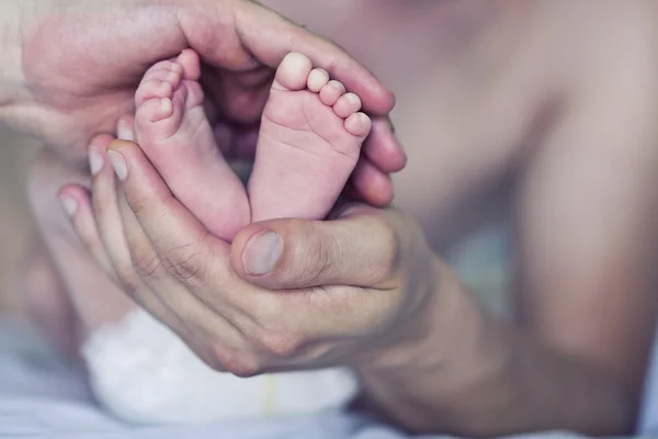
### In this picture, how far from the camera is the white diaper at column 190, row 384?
The white diaper at column 190, row 384 is at a depth of 558 millimetres.

